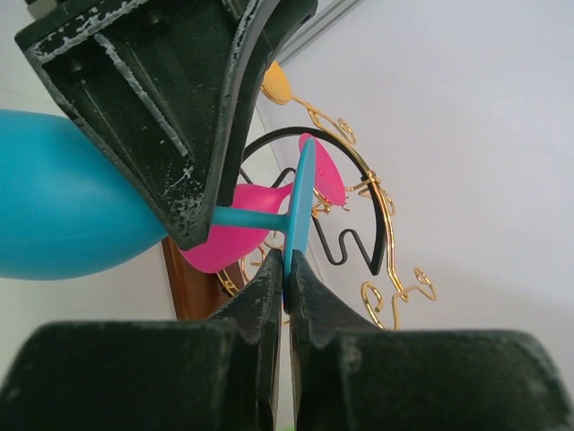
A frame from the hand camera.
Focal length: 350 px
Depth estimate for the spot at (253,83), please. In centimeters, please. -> about 17 cm
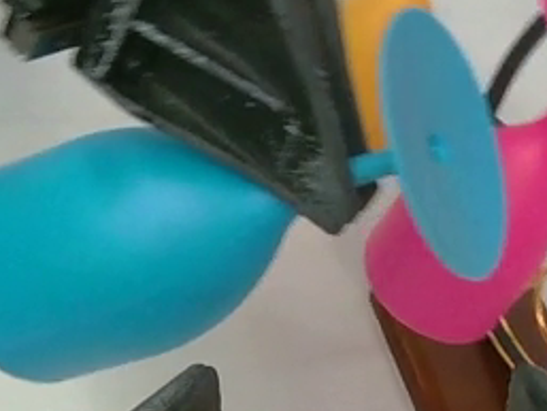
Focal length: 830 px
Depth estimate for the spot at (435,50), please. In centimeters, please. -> about 23 cm
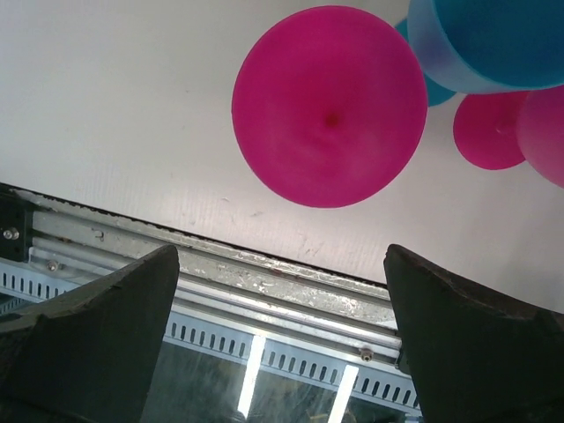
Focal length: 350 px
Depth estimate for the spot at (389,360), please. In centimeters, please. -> about 35 cm
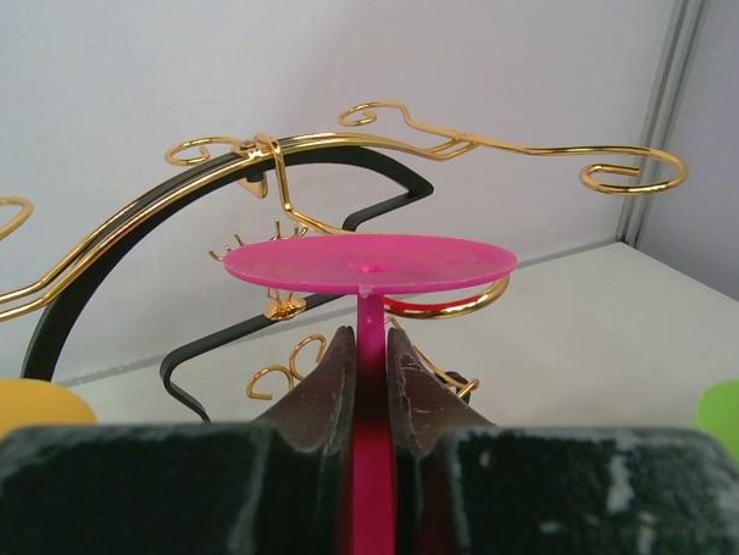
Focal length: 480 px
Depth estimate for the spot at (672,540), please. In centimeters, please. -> about 3 cm
